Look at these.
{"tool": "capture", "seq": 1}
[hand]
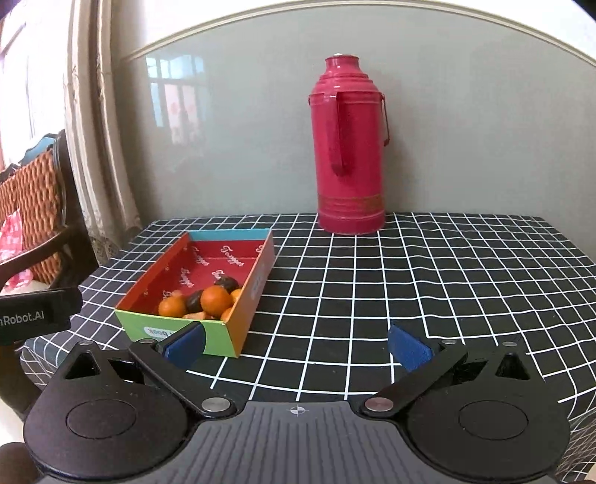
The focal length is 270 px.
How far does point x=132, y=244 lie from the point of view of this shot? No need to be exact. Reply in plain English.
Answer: I'd estimate 0.62 m.
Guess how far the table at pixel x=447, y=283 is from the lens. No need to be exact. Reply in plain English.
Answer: The camera is 0.38 m from the table at pixel x=447, y=283.
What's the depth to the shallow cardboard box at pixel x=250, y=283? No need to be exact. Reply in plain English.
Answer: Roughly 0.34 m from the viewpoint.
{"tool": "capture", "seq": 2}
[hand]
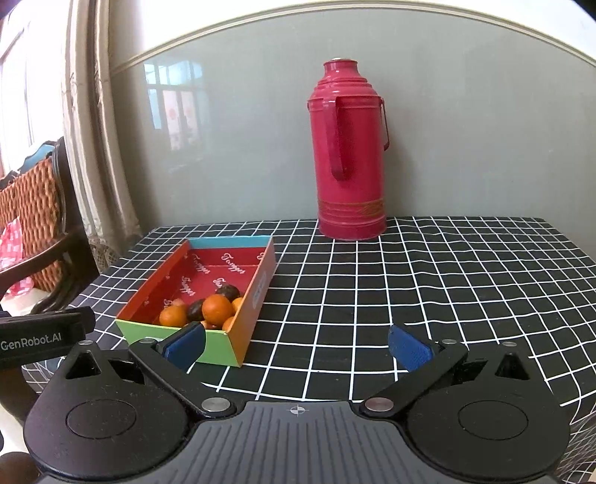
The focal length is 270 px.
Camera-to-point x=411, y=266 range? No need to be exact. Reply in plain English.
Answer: I'd say 0.44 m.
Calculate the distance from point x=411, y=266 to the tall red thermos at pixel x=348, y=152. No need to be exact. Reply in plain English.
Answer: 0.23 m
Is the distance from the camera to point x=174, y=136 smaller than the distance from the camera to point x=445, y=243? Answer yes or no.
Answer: no
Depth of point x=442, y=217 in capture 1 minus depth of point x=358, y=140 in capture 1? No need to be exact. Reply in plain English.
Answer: Something like 0.13 m.
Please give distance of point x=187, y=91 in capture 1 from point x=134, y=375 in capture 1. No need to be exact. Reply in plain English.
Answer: ~0.74 m
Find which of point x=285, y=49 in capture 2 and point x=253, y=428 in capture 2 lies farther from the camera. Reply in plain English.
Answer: Point x=285, y=49 in capture 2 lies farther out.
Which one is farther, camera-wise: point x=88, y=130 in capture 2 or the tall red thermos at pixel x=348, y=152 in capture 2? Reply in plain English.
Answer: Point x=88, y=130 in capture 2 is more distant.
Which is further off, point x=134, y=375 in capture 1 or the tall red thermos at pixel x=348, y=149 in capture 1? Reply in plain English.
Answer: Farther: the tall red thermos at pixel x=348, y=149 in capture 1
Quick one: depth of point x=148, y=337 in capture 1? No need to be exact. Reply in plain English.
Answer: 0.30 m or so.
